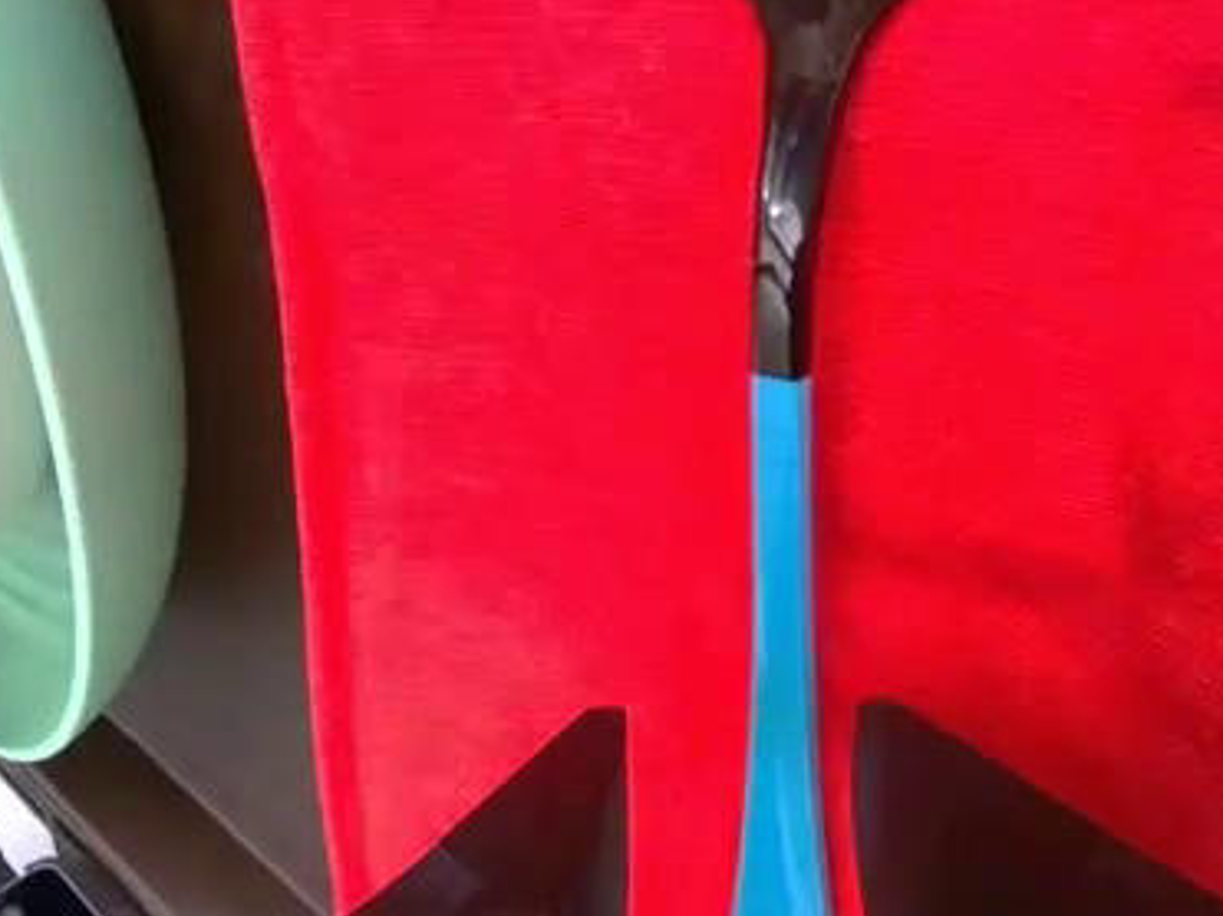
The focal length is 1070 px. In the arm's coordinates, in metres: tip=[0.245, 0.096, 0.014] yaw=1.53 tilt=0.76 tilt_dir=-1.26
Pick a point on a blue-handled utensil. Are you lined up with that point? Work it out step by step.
Blue-handled utensil: at (776, 789)
Spot straight below the gripper: (784, 700)
Error right in the image ≈ 0.001 m
Error up in the image ≈ -0.013 m
Image right, in the arm's axes = (cos(yaw), sin(yaw)) = (cos(1.53), sin(1.53)) = (0.041, 0.999)
Image up, in the arm's axes = (-sin(yaw), cos(yaw)) = (-0.999, 0.041)
Move = error right × image right + error up × image up = 0.001 × (0.041, 0.999) + (-0.013) × (-0.999, 0.041) = (0.013, 0.000) m
Target = tip + move = (0.245, 0.096) + (0.013, 0.000) = (0.258, 0.096) m
Length of the move = √(0.013² + 0.000²) = 0.013 m
Lined up (within 0.02 m)? 0.013 < 0.02, so yes
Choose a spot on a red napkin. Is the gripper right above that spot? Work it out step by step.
Red napkin: at (515, 360)
Spot straight below the gripper: (784, 700)
Error right in the image ≈ -0.040 m
Error up in the image ≈ 0.026 m
Image right, in the arm's axes = (cos(yaw), sin(yaw)) = (cos(1.53), sin(1.53)) = (0.041, 0.999)
Image up, in the arm's axes = (-sin(yaw), cos(yaw)) = (-0.999, 0.041)
Move = error right × image right + error up × image up = -0.040 × (0.041, 0.999) + 0.026 × (-0.999, 0.041) = (-0.028, -0.039) m
Target = tip + move = (0.245, 0.096) + (-0.028, -0.039) = (0.217, 0.057) m
Length of the move = √((-0.028)² + (-0.039)²) = 0.048 m
Lined up (within 0.02 m)? 0.048 ≥ 0.02, so no
